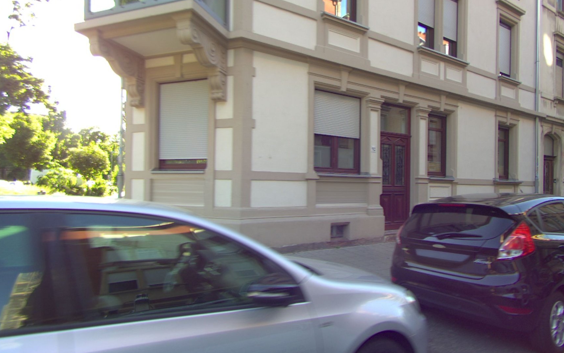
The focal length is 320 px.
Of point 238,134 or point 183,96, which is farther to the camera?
point 183,96

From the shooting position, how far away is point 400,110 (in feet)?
29.9

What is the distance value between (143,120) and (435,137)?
26.8ft

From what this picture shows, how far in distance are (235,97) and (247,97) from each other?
243mm

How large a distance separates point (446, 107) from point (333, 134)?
412 cm

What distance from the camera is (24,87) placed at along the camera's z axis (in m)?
14.5

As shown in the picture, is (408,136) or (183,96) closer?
(183,96)

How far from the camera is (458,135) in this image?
970 cm

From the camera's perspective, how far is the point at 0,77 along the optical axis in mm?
13812

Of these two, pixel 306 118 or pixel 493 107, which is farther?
pixel 493 107

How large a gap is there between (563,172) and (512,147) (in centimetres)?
444

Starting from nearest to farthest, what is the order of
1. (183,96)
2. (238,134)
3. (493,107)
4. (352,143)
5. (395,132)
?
(238,134), (183,96), (352,143), (395,132), (493,107)

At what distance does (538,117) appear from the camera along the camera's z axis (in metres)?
12.3

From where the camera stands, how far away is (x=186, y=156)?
6.84m

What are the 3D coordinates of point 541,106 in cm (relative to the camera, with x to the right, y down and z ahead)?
(1004, -260, 1252)

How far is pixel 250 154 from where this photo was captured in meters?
6.22

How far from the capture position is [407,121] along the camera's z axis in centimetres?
880

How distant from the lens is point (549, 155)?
13.2 meters

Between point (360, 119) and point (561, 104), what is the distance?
11.5 meters

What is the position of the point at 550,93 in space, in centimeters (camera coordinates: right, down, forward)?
(1066, -316, 1285)

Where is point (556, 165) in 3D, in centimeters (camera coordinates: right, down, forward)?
(1124, -44, 1320)

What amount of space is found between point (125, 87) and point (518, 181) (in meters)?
12.9

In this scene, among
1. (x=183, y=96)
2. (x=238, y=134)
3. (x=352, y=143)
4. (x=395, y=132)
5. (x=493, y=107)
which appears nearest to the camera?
(x=238, y=134)
